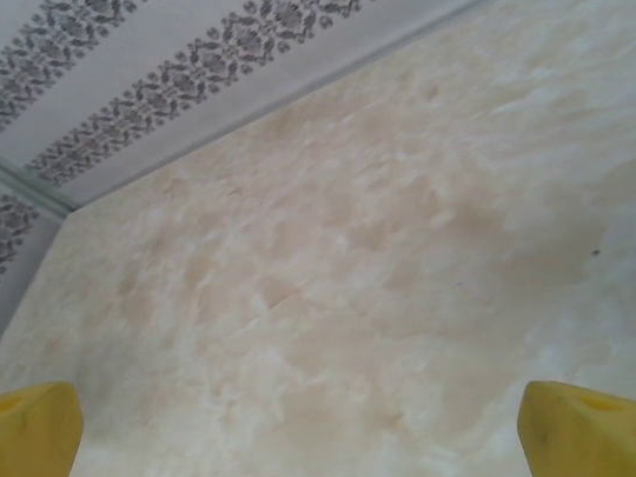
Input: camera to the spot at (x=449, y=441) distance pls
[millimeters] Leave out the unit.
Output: 235
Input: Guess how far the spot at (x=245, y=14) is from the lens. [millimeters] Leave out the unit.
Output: 494
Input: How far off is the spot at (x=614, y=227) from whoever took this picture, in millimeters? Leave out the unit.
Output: 241
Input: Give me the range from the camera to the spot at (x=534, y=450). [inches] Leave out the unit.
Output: 4
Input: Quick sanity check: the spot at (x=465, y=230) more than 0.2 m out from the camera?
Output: Yes
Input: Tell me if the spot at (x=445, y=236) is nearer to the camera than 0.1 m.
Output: No
